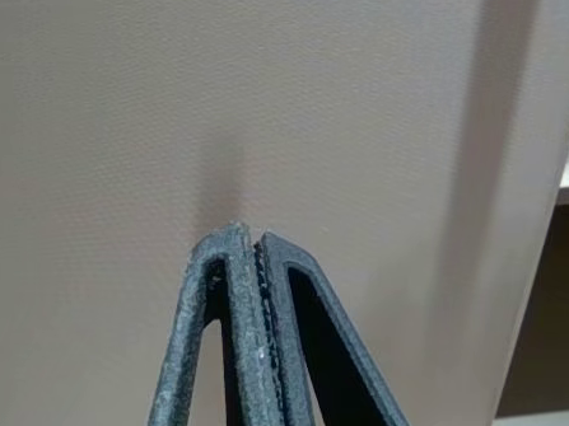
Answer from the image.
Query: what is the distance from camera to the point at 47,412 minus the distance to the point at 173,12
Give it in cm.
Result: approximately 14 centimeters
Query: How far is the point at 69,6 to the point at 278,28, in cm?
Result: approximately 11 centimeters
Query: Say how much deeper the point at 404,281 sits than the point at 278,28. Give it in cm.
Result: approximately 13 centimeters
Query: What is the depth value of the point at 512,314, in cm?
Result: approximately 62 centimeters
